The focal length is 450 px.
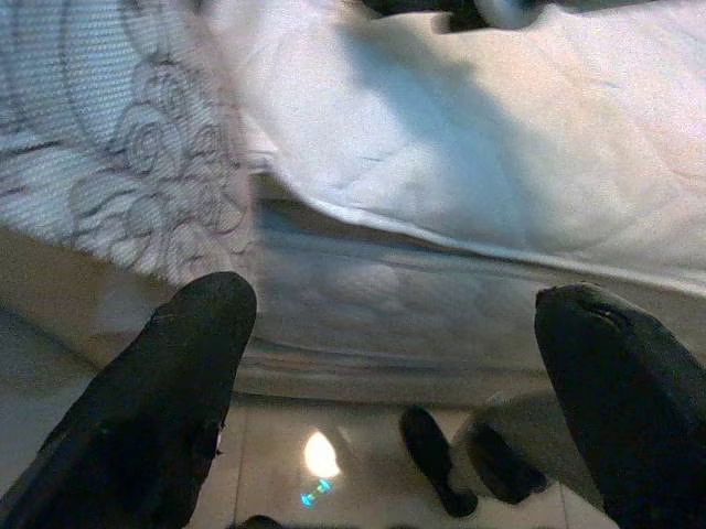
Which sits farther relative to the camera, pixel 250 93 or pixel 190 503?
pixel 250 93

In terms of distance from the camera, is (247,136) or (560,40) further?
(560,40)

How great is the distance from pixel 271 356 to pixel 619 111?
39.4cm

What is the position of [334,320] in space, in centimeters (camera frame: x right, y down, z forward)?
(-1.9, 4.9, 39.8)

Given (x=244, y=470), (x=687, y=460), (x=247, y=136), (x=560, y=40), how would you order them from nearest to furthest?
(x=687, y=460) → (x=247, y=136) → (x=560, y=40) → (x=244, y=470)

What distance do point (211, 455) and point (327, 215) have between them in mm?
216

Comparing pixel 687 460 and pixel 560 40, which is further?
pixel 560 40

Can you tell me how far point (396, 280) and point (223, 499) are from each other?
52.7cm

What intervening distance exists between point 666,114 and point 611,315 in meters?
0.322

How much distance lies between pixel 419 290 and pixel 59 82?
277 mm

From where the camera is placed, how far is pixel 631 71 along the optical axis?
0.321m

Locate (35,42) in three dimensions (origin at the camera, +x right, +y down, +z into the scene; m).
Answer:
(-0.076, -0.053, 0.105)

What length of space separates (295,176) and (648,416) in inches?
8.84

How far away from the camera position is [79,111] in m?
0.117

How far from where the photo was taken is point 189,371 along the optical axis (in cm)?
6.9

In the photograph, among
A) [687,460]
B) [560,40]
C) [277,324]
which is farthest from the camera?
[277,324]

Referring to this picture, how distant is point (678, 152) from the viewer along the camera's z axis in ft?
1.036

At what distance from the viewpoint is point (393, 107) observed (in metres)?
0.278

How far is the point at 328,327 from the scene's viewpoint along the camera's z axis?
41.6 cm

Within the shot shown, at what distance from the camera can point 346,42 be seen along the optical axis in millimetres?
284

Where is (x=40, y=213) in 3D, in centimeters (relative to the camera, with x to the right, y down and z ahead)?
(-7.9, -1.3, 11.1)

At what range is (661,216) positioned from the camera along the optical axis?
1.027 feet

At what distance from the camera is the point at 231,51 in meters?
0.274
